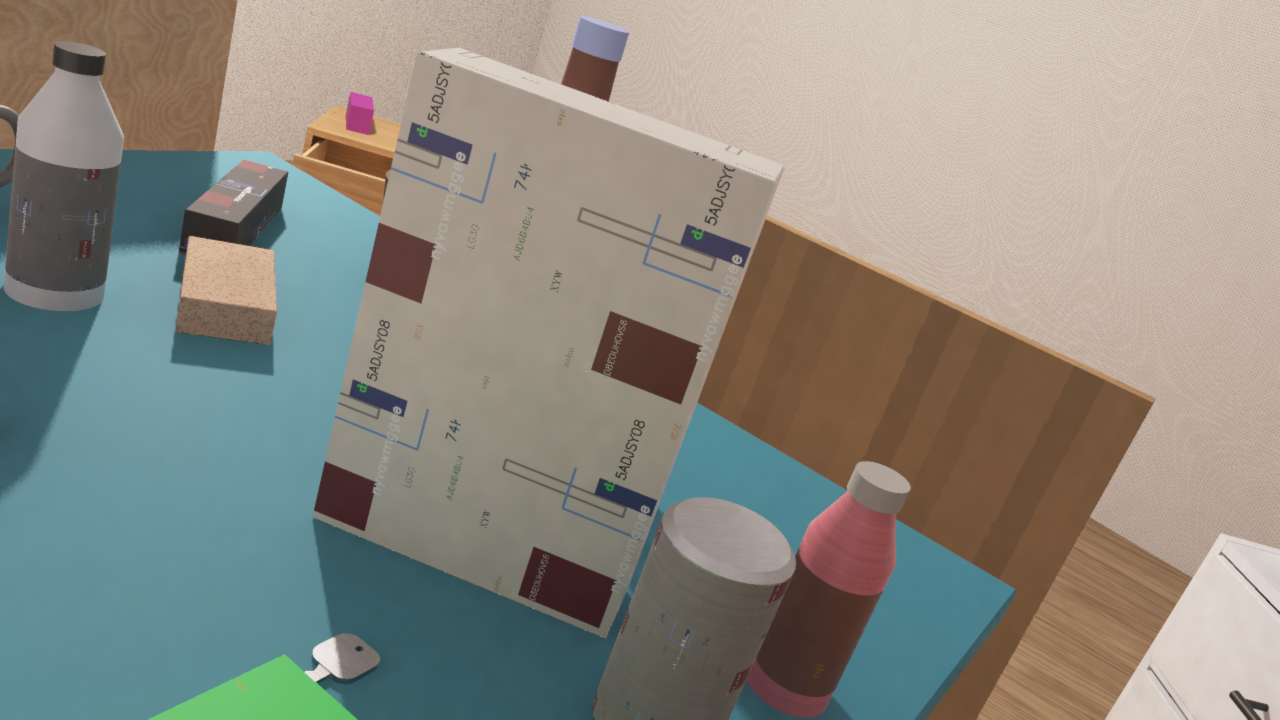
Q1. Along whichever side is longest, how long is the box near (535, 332)? Use centimeters. No need to be exact. Don't use digits.
A1. twenty-eight centimetres

Q2. Tell me if the box near (535, 332) would slide into a 9 centimetres opening without touching the sides.
A2. no

Q3. Estimate the real-world distance between the bottle near (831, 594) and the key near (343, 660). Use centimeters. No need to be exact. Don't use digits.
A3. twenty-five centimetres

